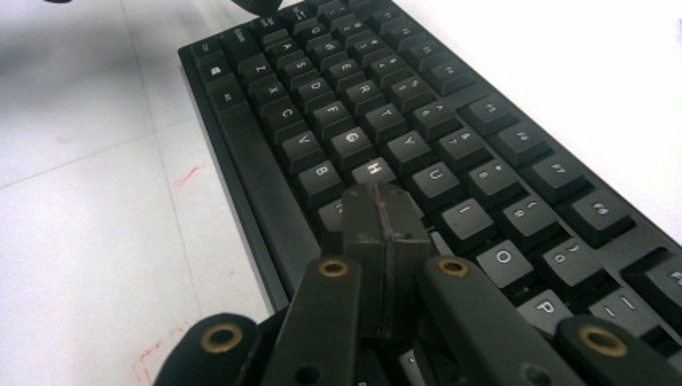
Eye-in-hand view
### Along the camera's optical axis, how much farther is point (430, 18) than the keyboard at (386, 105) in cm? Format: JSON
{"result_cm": 6.5}

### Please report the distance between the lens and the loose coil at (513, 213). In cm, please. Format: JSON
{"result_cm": null}

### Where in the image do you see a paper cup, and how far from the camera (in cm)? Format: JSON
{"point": null, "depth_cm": null}

